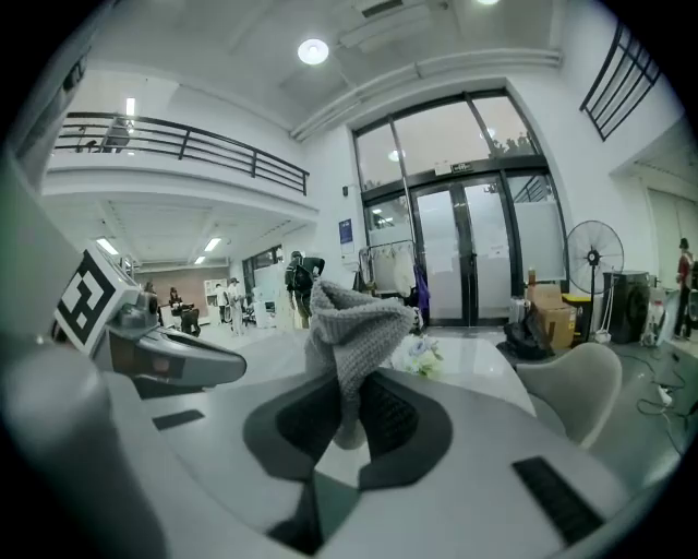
the bunched grey knitted cloth seen at <354, 322> observed depth (centimeters):
9
the point at <225, 296>/the point at <385, 166> closer to camera:
point at <385, 166>
the point at <453, 317> z-depth (centimeters):
255
dist the point at <225, 296> to the point at <495, 326> (centimeters):
624
the point at <495, 326> depth (centimeters):
215
the point at <460, 228> depth (from camera) (centimeters):
235
the point at <480, 281> distance from lens (centimeters):
226
